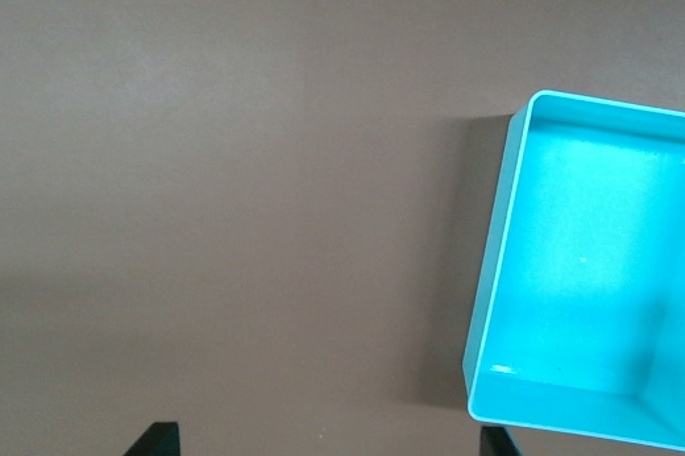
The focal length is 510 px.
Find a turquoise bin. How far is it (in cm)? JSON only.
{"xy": [632, 208], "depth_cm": 56.4}
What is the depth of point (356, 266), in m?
0.583
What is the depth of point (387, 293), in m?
0.587
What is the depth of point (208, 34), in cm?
54.5
